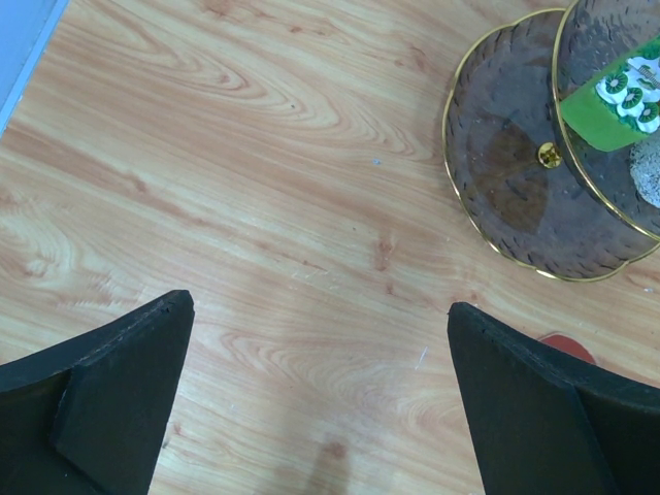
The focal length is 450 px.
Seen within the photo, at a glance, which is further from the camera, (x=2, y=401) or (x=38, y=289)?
(x=38, y=289)

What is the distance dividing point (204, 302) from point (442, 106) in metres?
0.273

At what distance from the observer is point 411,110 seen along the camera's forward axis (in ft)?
1.322

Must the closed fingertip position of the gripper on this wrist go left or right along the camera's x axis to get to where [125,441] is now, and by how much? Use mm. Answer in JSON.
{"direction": "left", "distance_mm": 43}

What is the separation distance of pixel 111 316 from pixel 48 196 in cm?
10.8

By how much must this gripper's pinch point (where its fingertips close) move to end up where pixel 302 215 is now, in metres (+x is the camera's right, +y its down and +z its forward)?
(-0.020, -0.048, 0.231)

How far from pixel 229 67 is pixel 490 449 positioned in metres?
0.360

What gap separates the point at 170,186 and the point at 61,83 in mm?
121

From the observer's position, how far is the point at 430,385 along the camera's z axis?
0.387 m

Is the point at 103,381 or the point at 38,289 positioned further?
the point at 38,289

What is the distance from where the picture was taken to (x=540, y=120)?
410mm

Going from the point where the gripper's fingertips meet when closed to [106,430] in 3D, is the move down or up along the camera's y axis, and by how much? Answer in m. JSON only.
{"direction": "down", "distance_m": 0.018}

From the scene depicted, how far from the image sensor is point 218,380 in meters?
0.358

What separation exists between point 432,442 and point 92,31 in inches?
17.72

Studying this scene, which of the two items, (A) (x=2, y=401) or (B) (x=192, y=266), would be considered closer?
(A) (x=2, y=401)

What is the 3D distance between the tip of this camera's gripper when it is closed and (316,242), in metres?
0.232

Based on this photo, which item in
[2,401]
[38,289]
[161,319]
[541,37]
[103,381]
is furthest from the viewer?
[541,37]

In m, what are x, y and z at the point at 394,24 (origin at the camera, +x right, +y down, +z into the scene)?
(0.058, -0.203, 0.406)

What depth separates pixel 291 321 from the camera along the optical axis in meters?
0.371

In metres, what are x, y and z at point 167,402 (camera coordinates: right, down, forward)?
(-0.047, 0.045, 0.127)

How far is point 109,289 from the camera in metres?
0.350

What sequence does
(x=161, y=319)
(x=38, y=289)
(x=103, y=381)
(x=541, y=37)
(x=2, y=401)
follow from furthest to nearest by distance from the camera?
(x=541, y=37), (x=38, y=289), (x=161, y=319), (x=103, y=381), (x=2, y=401)

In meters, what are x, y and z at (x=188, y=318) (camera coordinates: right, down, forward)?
(-0.047, 0.023, 0.145)

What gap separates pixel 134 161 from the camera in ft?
1.182

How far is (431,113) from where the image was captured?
15.98 inches

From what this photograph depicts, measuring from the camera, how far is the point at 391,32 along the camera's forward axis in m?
0.405

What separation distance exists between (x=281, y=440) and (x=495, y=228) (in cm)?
25.7
